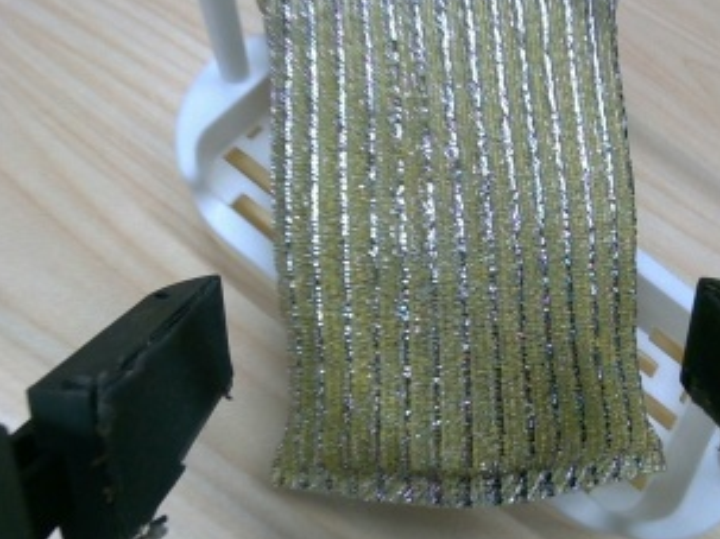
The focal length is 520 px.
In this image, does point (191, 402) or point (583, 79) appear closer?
point (191, 402)

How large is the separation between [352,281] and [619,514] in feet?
0.272

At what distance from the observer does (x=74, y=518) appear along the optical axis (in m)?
0.065

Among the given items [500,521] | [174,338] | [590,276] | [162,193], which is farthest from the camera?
[162,193]

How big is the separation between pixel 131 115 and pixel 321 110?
7.5 centimetres

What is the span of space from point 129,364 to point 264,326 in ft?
0.249

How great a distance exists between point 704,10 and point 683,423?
16.8 cm

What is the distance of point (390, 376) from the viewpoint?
11.0cm

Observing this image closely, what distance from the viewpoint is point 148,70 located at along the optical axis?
16.6cm

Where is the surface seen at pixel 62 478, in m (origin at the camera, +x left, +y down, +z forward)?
(0.035, 0.025, 0.064)

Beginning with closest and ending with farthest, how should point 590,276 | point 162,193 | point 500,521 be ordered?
point 590,276 → point 500,521 → point 162,193

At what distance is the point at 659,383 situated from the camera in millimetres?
134

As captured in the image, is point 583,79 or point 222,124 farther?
point 222,124

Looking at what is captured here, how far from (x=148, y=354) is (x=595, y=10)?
0.122m

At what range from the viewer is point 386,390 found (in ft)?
0.359

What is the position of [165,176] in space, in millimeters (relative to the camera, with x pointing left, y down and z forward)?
(56, -27, 156)

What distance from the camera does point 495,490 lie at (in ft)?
0.348

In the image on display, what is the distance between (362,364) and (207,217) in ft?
0.187

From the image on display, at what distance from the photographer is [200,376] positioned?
87 millimetres

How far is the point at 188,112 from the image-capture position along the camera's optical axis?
0.132 meters

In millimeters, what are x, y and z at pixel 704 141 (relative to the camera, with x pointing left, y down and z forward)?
(-125, -47, 175)

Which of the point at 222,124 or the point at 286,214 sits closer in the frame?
the point at 286,214

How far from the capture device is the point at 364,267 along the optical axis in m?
0.112
